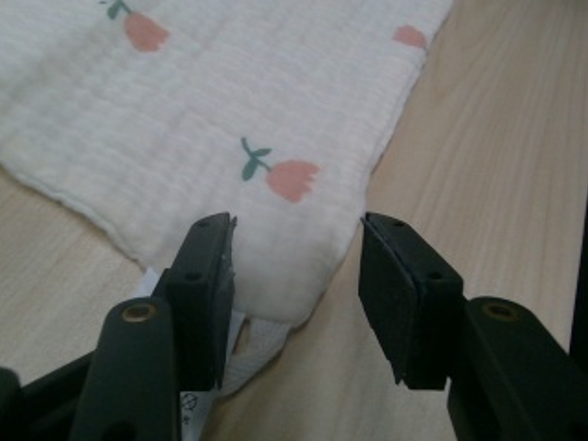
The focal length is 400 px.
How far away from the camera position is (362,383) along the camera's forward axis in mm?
113

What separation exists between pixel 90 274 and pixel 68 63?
0.250ft

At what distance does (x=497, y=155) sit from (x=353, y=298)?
92 mm

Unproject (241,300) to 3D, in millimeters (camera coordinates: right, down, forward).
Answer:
(-15, 23, 112)

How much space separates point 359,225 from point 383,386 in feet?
0.16

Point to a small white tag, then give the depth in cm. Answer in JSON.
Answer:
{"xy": [252, 353], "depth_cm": 10.8}

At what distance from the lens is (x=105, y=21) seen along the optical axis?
14.1 cm

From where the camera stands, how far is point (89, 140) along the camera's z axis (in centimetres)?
11.9

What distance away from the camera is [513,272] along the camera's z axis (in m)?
0.15

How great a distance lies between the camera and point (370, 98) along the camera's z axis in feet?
0.53

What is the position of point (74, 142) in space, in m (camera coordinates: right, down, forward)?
(-0.068, -0.024, 0.117)

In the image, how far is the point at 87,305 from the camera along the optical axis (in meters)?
0.10

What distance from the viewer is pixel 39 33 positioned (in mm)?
131

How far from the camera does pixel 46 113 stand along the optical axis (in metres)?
0.12

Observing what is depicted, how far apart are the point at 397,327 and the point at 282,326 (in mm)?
42

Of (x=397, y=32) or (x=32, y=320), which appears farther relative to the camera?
(x=397, y=32)

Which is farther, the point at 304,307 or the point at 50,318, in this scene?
the point at 304,307

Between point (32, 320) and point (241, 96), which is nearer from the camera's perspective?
point (32, 320)
